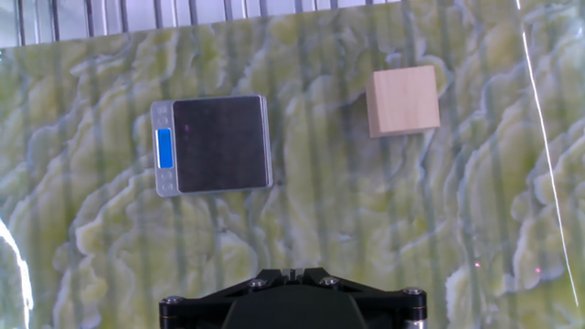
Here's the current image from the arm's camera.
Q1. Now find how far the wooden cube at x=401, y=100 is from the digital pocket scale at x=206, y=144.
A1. 211 mm

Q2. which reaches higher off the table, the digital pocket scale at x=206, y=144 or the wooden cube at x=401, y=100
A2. the wooden cube

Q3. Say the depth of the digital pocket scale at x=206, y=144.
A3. 451 mm

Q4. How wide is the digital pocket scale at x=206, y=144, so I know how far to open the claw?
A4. 128 mm

